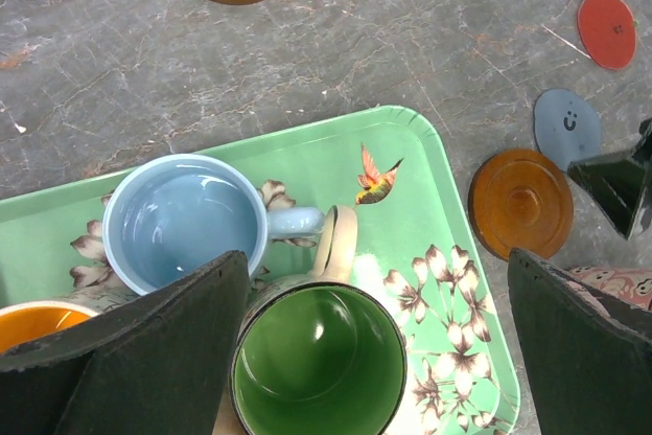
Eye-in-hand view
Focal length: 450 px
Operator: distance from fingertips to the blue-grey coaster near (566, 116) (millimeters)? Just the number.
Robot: 381
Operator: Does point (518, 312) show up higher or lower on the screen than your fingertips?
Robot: lower
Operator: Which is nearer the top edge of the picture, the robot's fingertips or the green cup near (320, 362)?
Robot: the robot's fingertips
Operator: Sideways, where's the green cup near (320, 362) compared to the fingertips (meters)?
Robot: left 0.045
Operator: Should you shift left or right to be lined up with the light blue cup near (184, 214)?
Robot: left
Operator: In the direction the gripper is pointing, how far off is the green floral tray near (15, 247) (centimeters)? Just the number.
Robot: 9.3
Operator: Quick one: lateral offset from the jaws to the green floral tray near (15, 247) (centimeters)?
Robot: left 25.1
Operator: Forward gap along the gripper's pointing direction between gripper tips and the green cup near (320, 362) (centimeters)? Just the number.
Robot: 4.6
